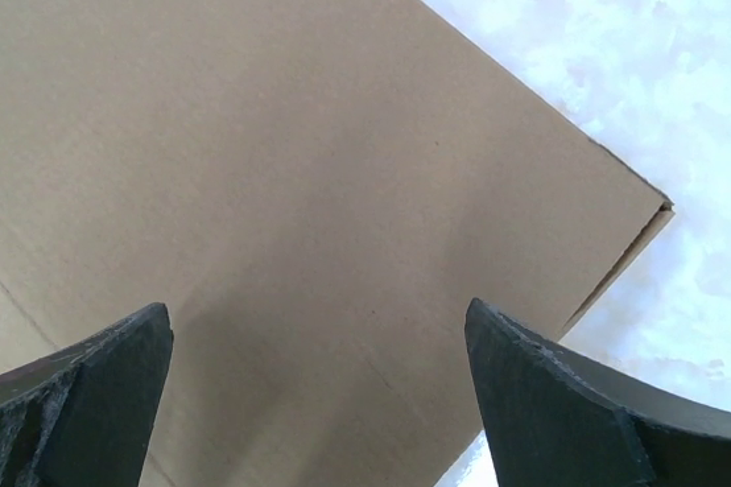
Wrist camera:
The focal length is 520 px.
From the jaws, how far left or right is the cardboard @ column 214, row 120 in mm? Tell me briefly.
39 millimetres to the left.

How far must the end effector move forward until its tips are level with the cardboard @ column 214, row 120 in mm? Tell me briefly.
75 millimetres in the pointing direction.

